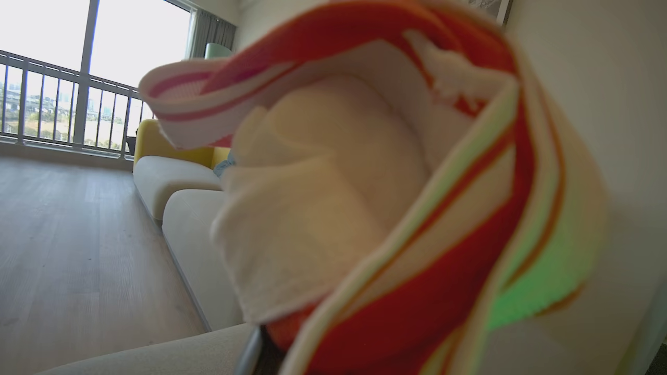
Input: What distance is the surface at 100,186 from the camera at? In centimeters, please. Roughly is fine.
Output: Close to 200 cm.
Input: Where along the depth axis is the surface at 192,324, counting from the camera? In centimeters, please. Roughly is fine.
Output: Close to 89 cm.
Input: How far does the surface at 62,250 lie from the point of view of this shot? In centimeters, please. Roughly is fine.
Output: About 110 cm from the camera.
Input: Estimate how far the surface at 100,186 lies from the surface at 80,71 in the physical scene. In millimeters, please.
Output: ~1302 mm
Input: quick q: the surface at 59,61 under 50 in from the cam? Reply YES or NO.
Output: NO.
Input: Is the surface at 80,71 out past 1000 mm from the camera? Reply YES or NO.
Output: YES.
